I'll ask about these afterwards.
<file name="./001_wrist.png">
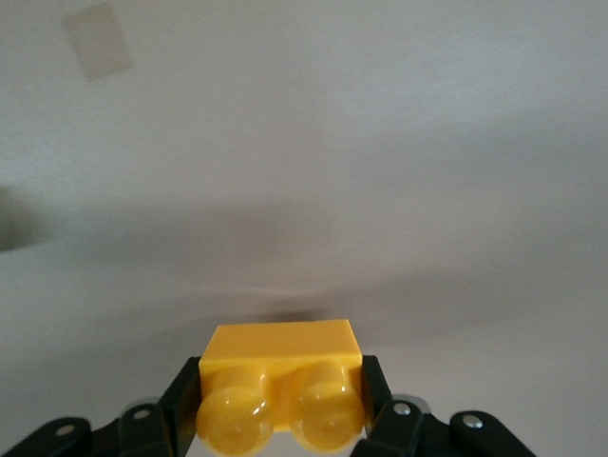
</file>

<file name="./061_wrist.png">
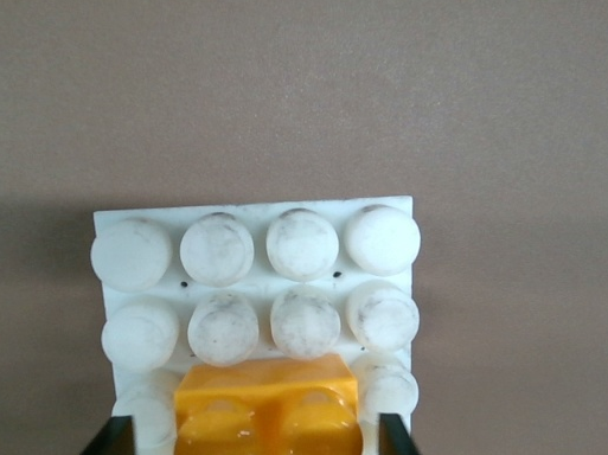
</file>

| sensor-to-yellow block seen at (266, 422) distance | 14.8 cm |
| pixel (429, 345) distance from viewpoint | 20.8 cm |
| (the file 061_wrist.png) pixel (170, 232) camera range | 18.2 cm |
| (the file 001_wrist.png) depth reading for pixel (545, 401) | 22.7 cm |
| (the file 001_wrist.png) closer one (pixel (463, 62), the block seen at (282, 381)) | The block seen at (282, 381) |
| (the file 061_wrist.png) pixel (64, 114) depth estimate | 17.5 cm |
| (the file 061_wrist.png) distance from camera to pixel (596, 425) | 22.4 cm |
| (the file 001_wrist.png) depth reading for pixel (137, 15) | 16.7 cm |
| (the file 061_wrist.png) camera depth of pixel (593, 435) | 22.5 cm |
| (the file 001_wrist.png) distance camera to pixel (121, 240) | 18.7 cm |
